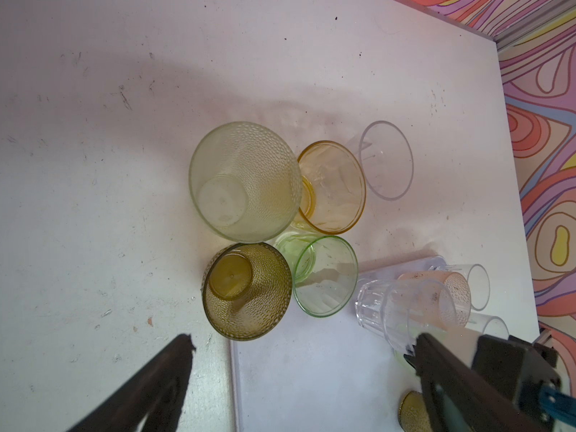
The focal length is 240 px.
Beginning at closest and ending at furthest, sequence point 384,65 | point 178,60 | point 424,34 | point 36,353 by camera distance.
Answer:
1. point 36,353
2. point 178,60
3. point 384,65
4. point 424,34

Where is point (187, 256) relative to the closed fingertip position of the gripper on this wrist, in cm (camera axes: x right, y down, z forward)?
(-10.6, -1.1, 15.5)

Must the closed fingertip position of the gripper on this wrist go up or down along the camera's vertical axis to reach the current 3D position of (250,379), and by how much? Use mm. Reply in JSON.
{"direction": "down", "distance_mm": 119}

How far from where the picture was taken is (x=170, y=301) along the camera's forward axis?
0.242m

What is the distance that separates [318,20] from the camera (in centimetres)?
33.9

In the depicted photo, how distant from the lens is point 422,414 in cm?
34.2

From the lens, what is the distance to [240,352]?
268mm

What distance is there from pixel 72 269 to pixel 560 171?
3.071 ft

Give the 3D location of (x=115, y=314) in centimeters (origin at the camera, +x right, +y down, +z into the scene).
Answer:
(-15.1, 8.1, 22.4)

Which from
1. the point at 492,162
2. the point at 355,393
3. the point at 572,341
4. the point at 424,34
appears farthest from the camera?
the point at 572,341

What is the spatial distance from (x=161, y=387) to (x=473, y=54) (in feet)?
2.510

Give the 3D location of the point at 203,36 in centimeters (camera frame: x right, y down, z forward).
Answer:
(-9.3, -18.6, 27.1)

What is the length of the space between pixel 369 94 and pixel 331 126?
98 millimetres

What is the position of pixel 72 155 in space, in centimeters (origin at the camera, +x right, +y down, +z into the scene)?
(-18.4, -4.9, 21.8)

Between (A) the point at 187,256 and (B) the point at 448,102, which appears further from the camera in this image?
(B) the point at 448,102

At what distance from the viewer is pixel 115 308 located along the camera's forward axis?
0.224m

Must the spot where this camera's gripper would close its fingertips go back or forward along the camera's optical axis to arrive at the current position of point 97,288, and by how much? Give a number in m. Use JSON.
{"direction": "forward", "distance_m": 0.124}

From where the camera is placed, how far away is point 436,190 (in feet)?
1.398

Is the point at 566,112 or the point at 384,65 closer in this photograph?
the point at 384,65

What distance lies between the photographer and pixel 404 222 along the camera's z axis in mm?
384

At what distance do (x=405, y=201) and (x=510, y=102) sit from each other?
544 millimetres

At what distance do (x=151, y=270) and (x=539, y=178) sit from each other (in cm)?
87.8

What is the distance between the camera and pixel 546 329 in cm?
62.6

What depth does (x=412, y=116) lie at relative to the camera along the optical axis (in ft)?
1.356

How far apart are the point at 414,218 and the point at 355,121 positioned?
0.181 meters

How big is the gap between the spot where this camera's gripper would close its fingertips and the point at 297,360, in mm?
229

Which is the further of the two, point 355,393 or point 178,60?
point 355,393
